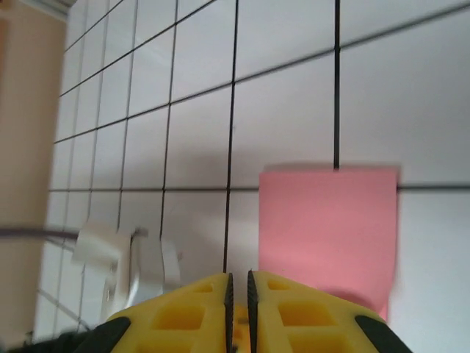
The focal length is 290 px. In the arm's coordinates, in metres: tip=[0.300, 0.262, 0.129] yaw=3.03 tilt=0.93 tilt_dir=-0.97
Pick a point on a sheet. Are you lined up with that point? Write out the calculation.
Sheet: pixel (327, 235)
Going straight down, the gripper lands at: (365, 259)
Error right in the image ≈ -0.024 m
Error up in the image ≈ 0.015 m
Image right, in the arm's axes = (cos(yaw), sin(yaw)) = (cos(3.03), sin(3.03)) = (-0.994, 0.111)
Image up, in the arm's axes = (-sin(yaw), cos(yaw)) = (-0.111, -0.994)
Move = error right * image right + error up * image up = -0.024 * (-0.994, 0.111) + 0.015 * (-0.111, -0.994) = (0.022, -0.018) m
Goal = tip + move = (0.300, 0.262) + (0.022, -0.018) = (0.322, 0.244) m
Distance to move = sqrt(0.022^2 + (-0.018)^2) = 0.028 m
Lined up (within 0.02 m)? 0.028 >= 0.02, so no
